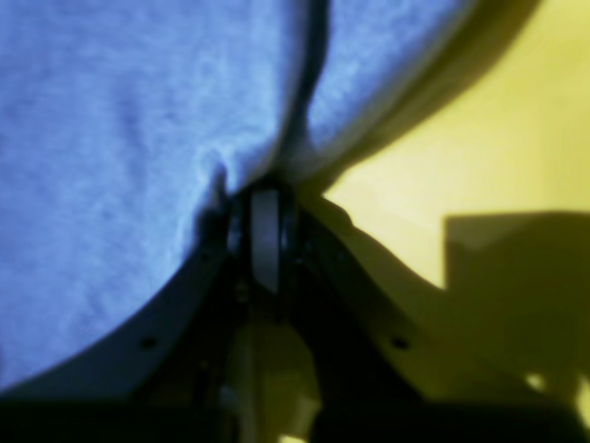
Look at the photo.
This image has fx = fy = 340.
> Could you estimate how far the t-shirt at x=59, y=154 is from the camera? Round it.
14 cm
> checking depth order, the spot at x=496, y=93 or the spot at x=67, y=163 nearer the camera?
The spot at x=496, y=93
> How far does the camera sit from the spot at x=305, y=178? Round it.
10 cm
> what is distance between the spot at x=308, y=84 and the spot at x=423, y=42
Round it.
3 cm
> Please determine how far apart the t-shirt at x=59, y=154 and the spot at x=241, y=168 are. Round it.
10 cm
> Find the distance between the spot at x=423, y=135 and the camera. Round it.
10 cm
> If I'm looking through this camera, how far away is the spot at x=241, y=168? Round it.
10 cm
